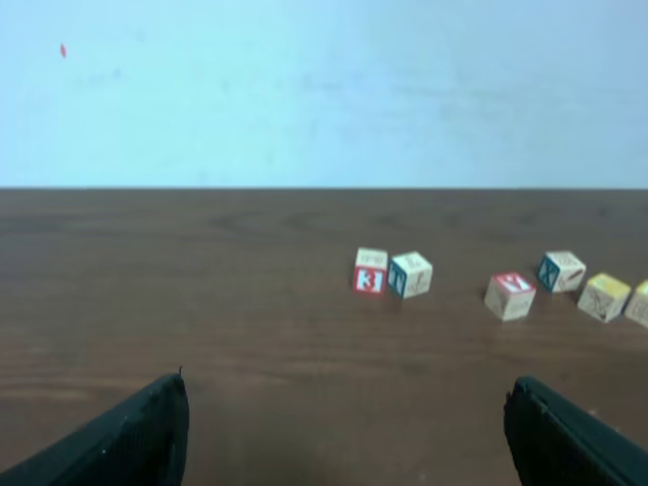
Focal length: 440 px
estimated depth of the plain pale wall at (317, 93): 559 mm
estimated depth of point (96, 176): 581 mm
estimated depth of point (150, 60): 519 mm
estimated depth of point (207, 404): 301 mm
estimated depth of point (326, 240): 497 mm
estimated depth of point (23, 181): 574 mm
